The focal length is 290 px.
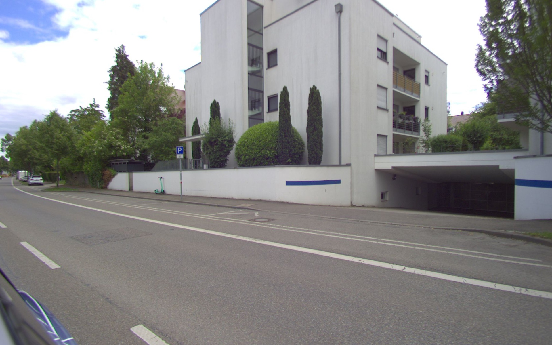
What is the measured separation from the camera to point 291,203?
13018 mm

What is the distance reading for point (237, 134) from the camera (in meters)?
18.7

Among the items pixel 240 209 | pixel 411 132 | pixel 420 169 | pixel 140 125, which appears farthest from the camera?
pixel 140 125

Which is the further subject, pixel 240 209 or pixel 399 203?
pixel 399 203

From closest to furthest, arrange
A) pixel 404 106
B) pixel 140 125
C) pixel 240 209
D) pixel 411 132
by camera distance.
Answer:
1. pixel 240 209
2. pixel 411 132
3. pixel 404 106
4. pixel 140 125

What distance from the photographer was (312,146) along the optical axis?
14.6 m

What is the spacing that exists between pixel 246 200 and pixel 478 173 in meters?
12.1

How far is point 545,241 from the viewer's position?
5923 mm

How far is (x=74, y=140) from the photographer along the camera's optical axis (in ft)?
104

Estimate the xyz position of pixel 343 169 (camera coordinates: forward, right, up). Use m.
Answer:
(14.44, 3.39, 0.16)

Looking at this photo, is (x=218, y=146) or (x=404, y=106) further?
(x=404, y=106)

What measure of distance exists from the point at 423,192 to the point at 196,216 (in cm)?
1818

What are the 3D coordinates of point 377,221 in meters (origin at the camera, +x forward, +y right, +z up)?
(8.71, 3.07, -1.43)

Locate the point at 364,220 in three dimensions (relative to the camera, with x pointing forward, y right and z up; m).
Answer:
(8.97, 2.76, -1.45)

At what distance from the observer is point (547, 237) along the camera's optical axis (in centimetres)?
606

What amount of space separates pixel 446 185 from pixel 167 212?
75.7 feet

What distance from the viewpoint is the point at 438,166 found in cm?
1432

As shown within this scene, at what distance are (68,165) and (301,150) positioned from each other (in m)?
30.5

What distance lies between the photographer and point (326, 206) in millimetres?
13460

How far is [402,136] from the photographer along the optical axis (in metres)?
21.3

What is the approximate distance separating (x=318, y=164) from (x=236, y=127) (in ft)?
21.8

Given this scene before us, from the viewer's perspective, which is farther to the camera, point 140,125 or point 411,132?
point 140,125

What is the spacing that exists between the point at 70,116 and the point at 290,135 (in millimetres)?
38312
